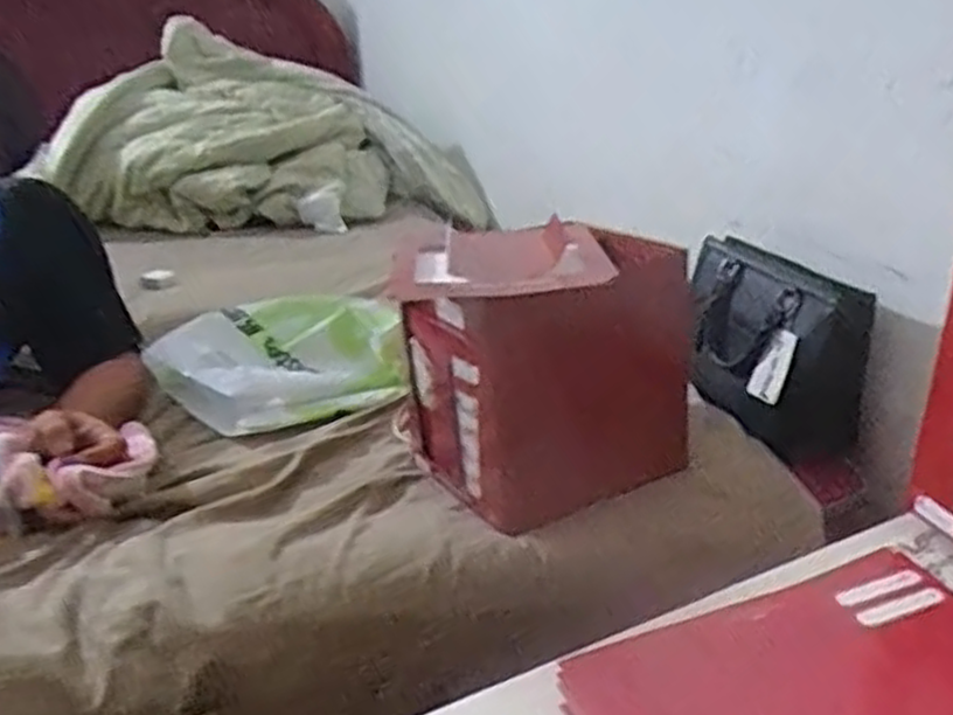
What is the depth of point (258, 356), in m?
1.08
